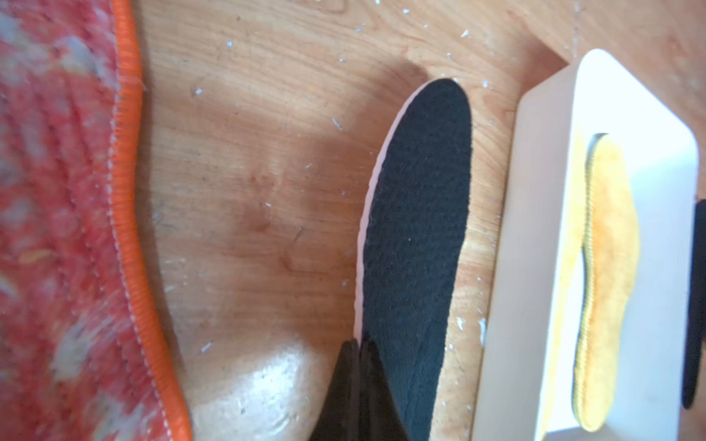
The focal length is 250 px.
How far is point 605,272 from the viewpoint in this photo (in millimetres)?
206

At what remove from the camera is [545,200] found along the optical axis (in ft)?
0.473

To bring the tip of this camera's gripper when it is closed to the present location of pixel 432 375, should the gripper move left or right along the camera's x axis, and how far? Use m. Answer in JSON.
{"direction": "right", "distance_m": 0.040}

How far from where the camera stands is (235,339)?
0.348 feet

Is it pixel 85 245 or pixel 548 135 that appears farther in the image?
pixel 548 135

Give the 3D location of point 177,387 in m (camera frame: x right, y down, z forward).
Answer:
(-0.070, 0.064, 0.097)

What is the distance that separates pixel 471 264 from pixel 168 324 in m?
0.164

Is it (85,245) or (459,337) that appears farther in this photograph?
(459,337)

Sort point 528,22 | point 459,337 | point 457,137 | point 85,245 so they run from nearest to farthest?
1. point 85,245
2. point 457,137
3. point 459,337
4. point 528,22

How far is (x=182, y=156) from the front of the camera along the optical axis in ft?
0.321

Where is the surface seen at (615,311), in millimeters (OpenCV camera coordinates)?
(227, 81, 216)

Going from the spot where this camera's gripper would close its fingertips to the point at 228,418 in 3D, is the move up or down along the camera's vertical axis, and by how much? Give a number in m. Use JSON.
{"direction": "down", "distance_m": 0.032}

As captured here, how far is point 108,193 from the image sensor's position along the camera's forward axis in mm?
86

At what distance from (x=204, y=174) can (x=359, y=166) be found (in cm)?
7.0

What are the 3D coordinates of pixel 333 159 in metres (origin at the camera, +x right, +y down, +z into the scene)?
(-0.012, -0.025, 0.124)

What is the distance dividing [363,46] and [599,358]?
291 millimetres

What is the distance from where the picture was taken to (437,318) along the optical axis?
130 millimetres

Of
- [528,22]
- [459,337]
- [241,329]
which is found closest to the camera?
[241,329]

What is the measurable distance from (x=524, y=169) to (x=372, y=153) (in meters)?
0.106

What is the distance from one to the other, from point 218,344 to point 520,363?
0.157m

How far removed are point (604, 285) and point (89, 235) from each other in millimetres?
327

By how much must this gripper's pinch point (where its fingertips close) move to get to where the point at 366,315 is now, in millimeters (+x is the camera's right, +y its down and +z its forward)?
(4, -13, 1)

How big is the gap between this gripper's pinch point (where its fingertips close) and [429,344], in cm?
5.0

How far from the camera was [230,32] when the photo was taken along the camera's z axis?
104 millimetres

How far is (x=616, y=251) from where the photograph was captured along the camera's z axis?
0.213m

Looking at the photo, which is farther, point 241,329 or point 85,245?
point 241,329

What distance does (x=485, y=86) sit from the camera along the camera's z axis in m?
0.168
